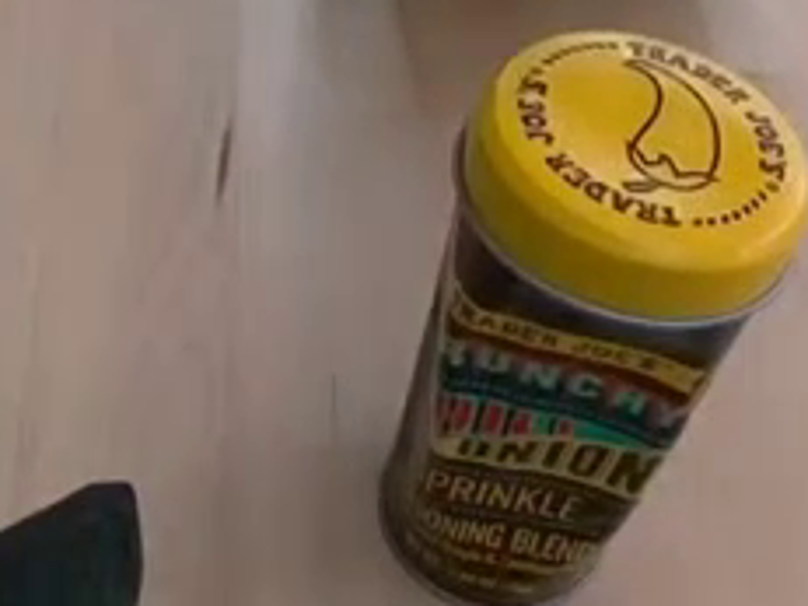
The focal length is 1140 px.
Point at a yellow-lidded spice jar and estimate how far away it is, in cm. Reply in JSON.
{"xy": [634, 211], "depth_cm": 14.3}
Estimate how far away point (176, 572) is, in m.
0.22
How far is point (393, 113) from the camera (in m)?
0.30
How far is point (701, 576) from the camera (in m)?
0.24
